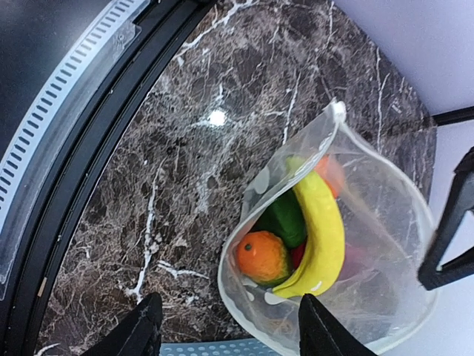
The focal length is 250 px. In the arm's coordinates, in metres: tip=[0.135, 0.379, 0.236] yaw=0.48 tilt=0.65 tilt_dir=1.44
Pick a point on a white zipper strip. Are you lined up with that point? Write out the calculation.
White zipper strip: at (339, 110)
Where the gripper would land, going straight down: (158, 234)
Gap right in the image ≈ 0.096 m
Gap up in the image ≈ 0.104 m
Image right, in the arm's axes = (cos(yaw), sin(yaw)) = (cos(0.48), sin(0.48)) = (0.887, 0.462)
Image up, in the arm's axes = (-sin(yaw), cos(yaw)) = (-0.462, 0.887)
Move = gap right × image right + gap up × image up = 0.096 × (0.887, 0.462) + 0.104 × (-0.462, 0.887) = (0.037, 0.137) m
New position = tip + move = (0.135, 0.379) + (0.037, 0.137) = (0.172, 0.516) m
Distance to move = √(0.037² + 0.137²) = 0.142 m
Lined up (within 0.02 m)? 0.142 ≥ 0.02, so no
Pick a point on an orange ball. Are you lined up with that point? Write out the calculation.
Orange ball: at (263, 256)
Where the gripper would land, going straight down: (158, 234)
Gap right in the image ≈ 0.094 m
Gap up in the image ≈ -0.016 m
Image right, in the arm's axes = (cos(yaw), sin(yaw)) = (cos(0.48), sin(0.48)) = (0.887, 0.462)
Image up, in the arm's axes = (-sin(yaw), cos(yaw)) = (-0.462, 0.887)
Move = gap right × image right + gap up × image up = 0.094 × (0.887, 0.462) + (-0.016) × (-0.462, 0.887) = (0.091, 0.029) m
New position = tip + move = (0.135, 0.379) + (0.091, 0.029) = (0.226, 0.408) m
Distance to move = √(0.091² + 0.029²) = 0.096 m
Lined up (within 0.02 m)? 0.096 ≥ 0.02, so no
